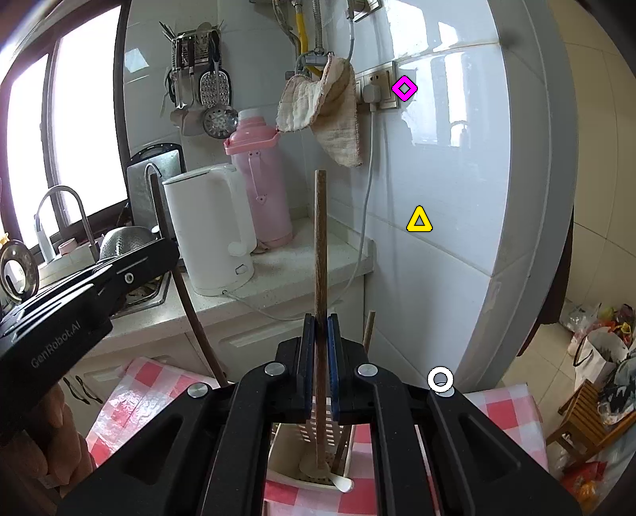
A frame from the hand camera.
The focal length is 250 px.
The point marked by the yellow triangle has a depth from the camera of 378 mm.
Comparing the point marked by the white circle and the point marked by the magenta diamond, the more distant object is the point marked by the white circle.
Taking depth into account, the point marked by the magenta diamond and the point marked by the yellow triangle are 219 mm apart.
